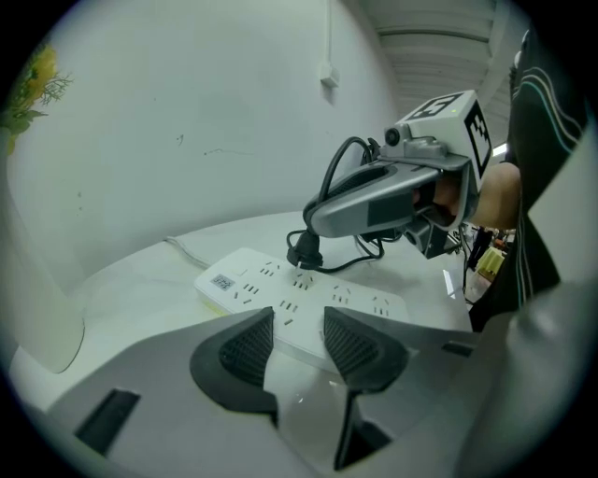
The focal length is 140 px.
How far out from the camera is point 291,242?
29.3 cm

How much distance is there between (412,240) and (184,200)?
416 mm

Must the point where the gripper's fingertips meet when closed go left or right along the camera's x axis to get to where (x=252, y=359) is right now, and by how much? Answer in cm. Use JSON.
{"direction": "left", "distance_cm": 3.8}

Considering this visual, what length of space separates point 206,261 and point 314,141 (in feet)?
1.89

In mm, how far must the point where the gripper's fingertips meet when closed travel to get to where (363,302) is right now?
53

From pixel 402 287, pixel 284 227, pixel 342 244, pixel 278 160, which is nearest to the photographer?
pixel 402 287

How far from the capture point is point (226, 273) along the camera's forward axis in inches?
5.14

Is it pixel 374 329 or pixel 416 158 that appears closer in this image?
pixel 374 329

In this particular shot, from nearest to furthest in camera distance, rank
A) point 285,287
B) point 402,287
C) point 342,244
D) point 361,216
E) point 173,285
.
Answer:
point 361,216 → point 285,287 → point 173,285 → point 402,287 → point 342,244

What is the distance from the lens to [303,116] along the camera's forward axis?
0.42 meters

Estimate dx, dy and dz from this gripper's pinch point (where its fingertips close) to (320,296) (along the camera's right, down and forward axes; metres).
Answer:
(0.011, 0.000, 0.014)

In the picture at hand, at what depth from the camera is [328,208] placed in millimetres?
95

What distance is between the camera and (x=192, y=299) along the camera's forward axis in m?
0.14

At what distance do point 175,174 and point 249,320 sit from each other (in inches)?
13.40

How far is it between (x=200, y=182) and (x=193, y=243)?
146 millimetres

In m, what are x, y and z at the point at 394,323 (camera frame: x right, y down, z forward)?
(0.054, 0.049, 0.065)

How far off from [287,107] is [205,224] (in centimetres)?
44.7

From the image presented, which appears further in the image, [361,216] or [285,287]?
[285,287]

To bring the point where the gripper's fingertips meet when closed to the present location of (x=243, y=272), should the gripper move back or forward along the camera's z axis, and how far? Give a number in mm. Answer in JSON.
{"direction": "forward", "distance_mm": 24}

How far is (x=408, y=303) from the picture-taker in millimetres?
163

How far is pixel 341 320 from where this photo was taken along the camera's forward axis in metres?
0.08

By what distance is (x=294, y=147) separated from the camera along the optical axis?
0.45m

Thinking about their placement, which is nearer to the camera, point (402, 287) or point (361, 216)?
point (361, 216)

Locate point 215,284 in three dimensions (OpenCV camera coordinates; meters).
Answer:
(-0.082, 0.044, 0.121)

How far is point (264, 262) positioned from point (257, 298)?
39 millimetres

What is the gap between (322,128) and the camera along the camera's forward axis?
0.52m

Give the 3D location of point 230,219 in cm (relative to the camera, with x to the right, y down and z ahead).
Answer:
(-19.8, -5.3, 37.0)
